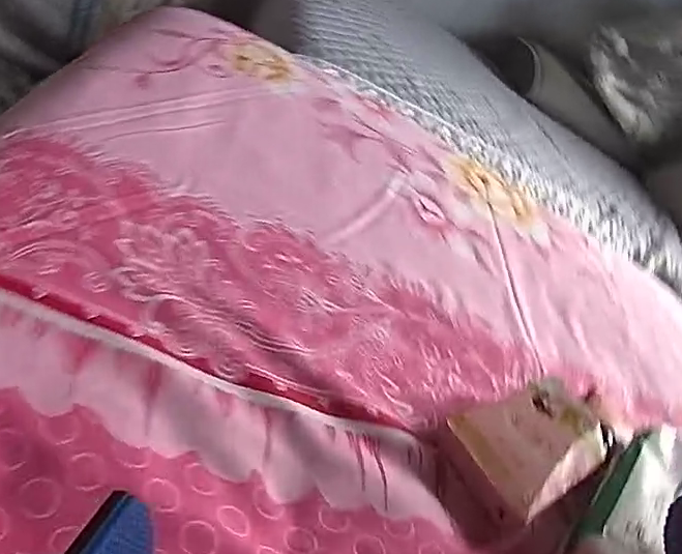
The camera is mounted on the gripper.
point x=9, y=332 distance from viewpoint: 0.231 m
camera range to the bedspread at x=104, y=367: 0.246 m
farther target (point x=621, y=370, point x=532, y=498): point x=621, y=370
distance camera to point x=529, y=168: 1.242 m
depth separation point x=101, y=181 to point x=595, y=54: 1.519 m
